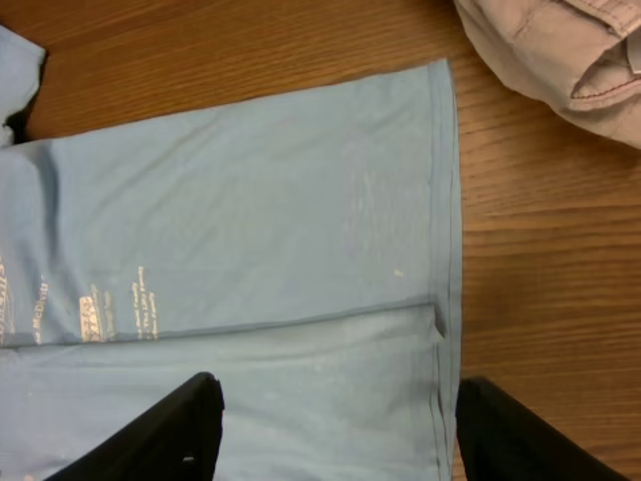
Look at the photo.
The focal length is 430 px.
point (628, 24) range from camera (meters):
0.167
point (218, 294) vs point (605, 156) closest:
point (605, 156)
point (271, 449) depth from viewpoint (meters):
0.355
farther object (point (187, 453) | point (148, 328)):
point (148, 328)
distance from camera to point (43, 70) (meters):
0.413
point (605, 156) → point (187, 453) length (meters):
0.306
